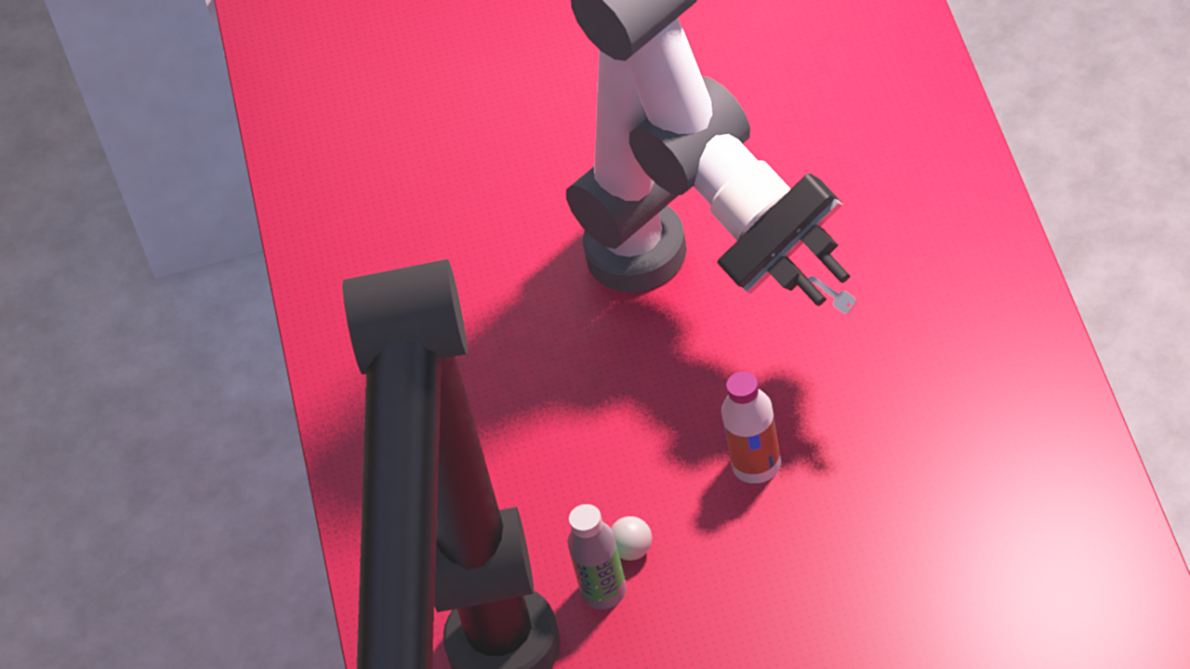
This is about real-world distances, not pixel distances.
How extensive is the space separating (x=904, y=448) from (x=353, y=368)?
1.948ft

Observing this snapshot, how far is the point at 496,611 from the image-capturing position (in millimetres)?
2924

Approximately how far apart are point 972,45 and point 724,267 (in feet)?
5.190

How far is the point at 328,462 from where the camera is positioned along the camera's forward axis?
10.512ft

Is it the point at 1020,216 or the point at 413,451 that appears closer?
the point at 413,451

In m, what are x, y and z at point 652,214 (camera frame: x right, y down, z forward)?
(0.059, -0.125, 3.229)

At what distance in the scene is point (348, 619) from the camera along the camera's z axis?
10.088 ft

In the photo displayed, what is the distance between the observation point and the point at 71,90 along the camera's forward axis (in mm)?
4738

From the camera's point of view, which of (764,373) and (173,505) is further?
(173,505)

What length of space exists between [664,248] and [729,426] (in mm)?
296

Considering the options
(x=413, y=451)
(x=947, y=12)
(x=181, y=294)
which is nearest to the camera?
(x=413, y=451)

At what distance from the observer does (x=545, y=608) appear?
9.859 ft

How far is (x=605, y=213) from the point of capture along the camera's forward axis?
3.196m

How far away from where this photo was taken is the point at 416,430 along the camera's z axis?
2617mm

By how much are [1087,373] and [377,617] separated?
0.888m

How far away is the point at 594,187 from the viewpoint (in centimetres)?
319.7

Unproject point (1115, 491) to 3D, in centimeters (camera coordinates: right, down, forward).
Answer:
(50.7, 15.3, 303.5)
